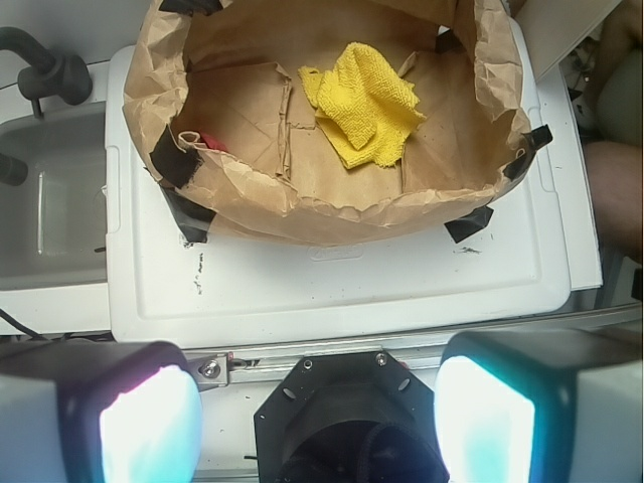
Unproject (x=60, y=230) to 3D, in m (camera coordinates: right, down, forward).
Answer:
(-0.271, -0.017, 0.351)

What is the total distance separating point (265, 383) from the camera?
0.277 meters

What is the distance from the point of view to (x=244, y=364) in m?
0.278

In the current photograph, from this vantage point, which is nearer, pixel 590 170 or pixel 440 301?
pixel 440 301

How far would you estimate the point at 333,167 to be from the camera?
29.4 cm

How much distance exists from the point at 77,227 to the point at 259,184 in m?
0.290

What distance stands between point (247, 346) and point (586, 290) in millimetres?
312

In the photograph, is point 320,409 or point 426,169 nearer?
point 320,409

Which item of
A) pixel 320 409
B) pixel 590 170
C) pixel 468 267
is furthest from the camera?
pixel 590 170

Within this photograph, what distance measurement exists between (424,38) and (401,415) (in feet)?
1.043

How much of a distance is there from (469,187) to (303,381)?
21.2 centimetres

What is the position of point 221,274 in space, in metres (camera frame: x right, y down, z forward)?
(-0.073, 0.024, 0.287)

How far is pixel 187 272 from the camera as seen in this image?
0.288 metres

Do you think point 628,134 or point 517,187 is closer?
point 517,187

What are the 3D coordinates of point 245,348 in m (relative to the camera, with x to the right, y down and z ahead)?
(-0.051, 0.086, 0.279)

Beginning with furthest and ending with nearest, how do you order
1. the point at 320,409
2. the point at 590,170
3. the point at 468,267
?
the point at 590,170
the point at 468,267
the point at 320,409

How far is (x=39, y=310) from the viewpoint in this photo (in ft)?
0.976

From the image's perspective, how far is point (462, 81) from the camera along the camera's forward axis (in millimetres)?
284

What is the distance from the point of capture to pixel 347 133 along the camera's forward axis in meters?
0.278

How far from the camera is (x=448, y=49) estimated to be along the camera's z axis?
286mm

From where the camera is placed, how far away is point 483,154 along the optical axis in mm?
262

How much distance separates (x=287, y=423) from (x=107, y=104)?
33.3 centimetres

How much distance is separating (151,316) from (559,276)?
359 millimetres
